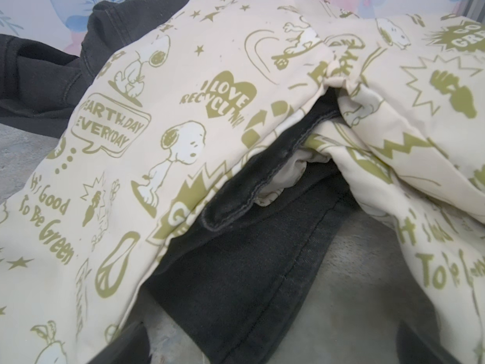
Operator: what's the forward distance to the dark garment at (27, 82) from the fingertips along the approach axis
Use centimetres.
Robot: 19.3 cm ahead.
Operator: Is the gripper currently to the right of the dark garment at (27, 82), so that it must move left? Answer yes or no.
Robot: Yes
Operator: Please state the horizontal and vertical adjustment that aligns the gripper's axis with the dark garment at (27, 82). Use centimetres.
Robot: The gripper should go 22.0 cm left and 6.1 cm up.
